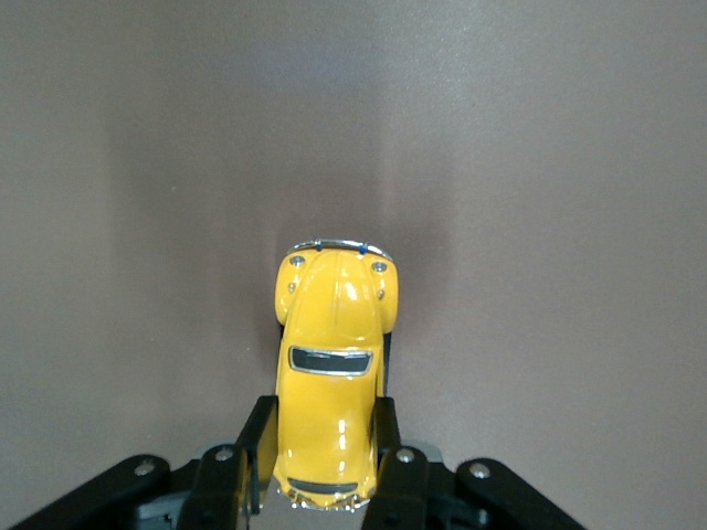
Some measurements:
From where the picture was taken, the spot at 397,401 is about 18 centimetres away.
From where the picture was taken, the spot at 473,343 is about 18 centimetres away.
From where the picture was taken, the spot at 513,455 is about 19 centimetres away.
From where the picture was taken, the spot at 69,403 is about 19 centimetres away.
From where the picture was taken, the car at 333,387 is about 15 centimetres away.
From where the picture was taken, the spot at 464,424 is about 18 centimetres away.
